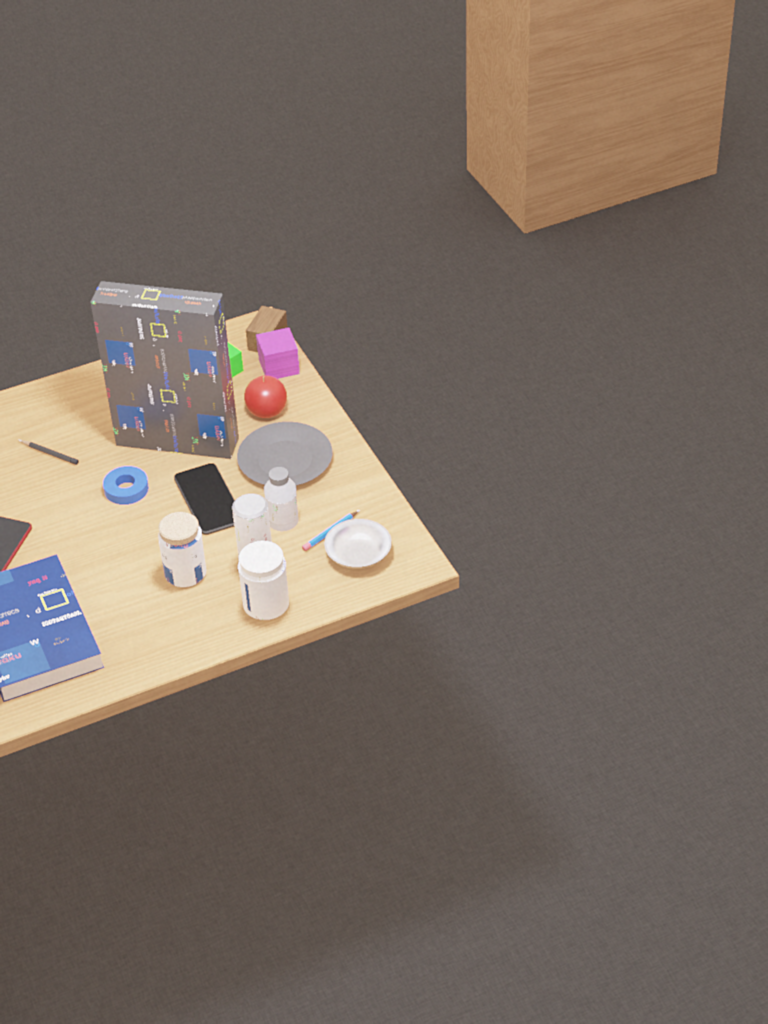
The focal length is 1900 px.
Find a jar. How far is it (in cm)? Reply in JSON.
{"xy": [181, 549], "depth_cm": 283.8}
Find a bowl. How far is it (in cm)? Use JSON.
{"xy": [358, 543], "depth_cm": 295.2}
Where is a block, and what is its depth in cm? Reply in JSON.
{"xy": [264, 325], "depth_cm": 327.6}
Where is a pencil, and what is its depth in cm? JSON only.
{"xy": [51, 452], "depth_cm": 311.7}
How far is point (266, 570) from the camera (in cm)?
277.4
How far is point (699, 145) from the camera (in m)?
4.793
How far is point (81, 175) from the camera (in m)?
4.974
